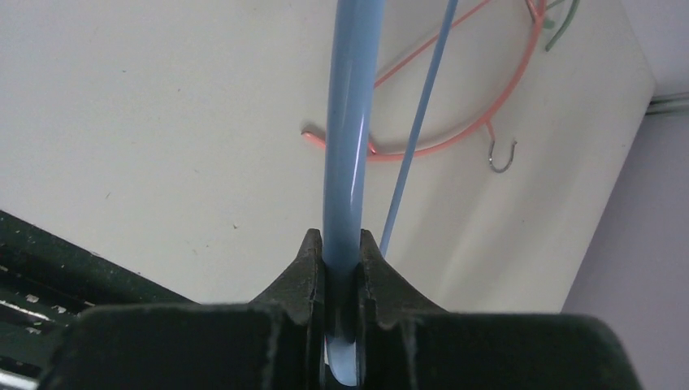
Give the depth of the surface at x=376, y=149 relative to the camera. approx. 37 cm
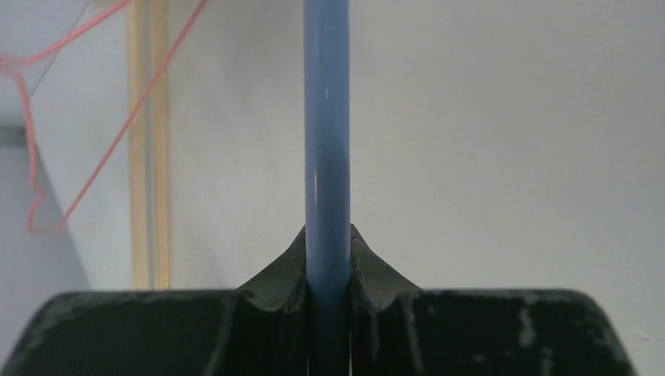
Give the depth of the surface at x=499, y=146 relative to the camera. approx. 26 cm
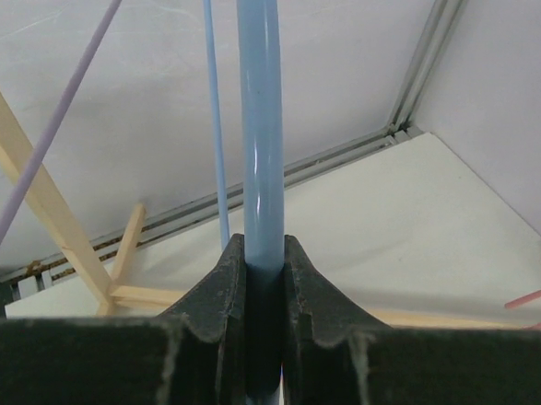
Give the depth of the surface at x=231, y=53 relative to the camera. approx. 47 cm
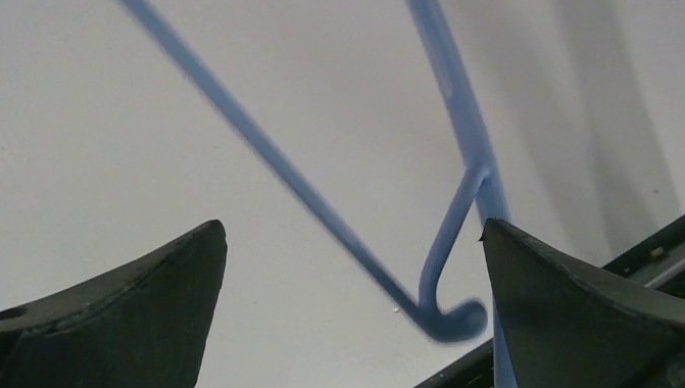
Give the depth of the surface at x=339, y=68 relative to the camera. approx. 35 cm
